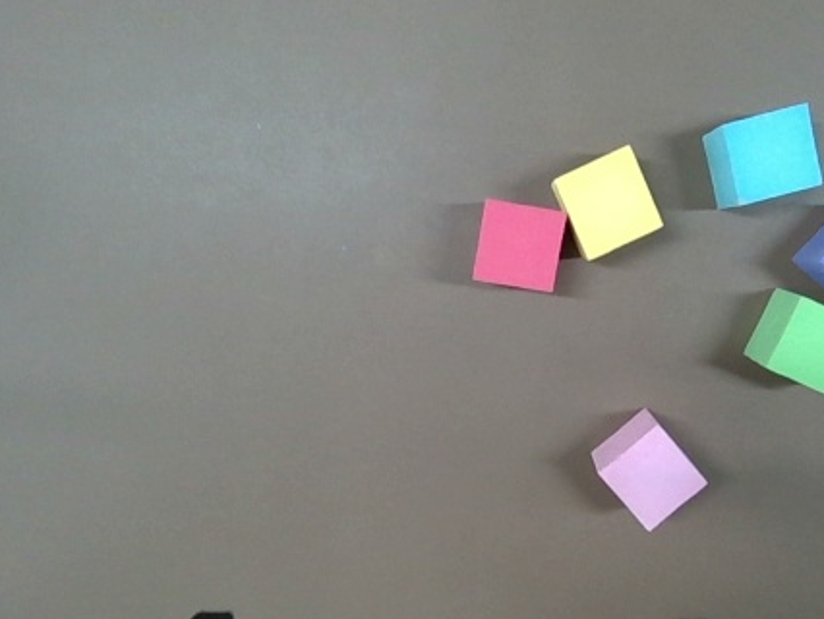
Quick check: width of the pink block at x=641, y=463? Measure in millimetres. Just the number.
75
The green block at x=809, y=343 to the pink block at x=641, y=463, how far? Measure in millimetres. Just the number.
153
